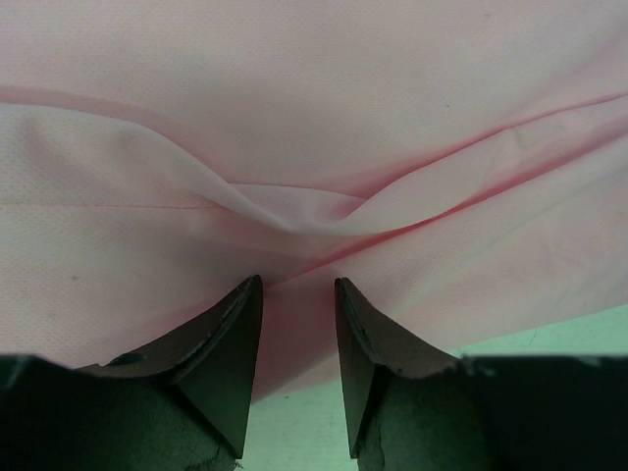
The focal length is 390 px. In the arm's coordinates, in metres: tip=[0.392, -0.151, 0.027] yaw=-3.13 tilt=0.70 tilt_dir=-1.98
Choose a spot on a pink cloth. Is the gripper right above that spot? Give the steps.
Pink cloth: at (314, 128)
Going straight down, the gripper lands at: (288, 271)
Offset right in the picture ≈ 0.011 m
Offset up in the picture ≈ 0.058 m
Picture right, in the arm's axes = (cos(yaw), sin(yaw)) = (cos(-3.13), sin(-3.13)) = (-1.000, -0.012)
Picture up, in the arm's axes = (-sin(yaw), cos(yaw)) = (0.012, -1.000)
Move = offset right × picture right + offset up × picture up = 0.011 × (-1.000, -0.012) + 0.058 × (0.012, -1.000) = (-0.010, -0.058) m
Target = tip + move = (0.392, -0.151) + (-0.010, -0.058) = (0.382, -0.209) m
Distance to move = √((-0.010)² + (-0.058)²) = 0.059 m
Lined up (within 0.02 m)? 0.059 ≥ 0.02, so no
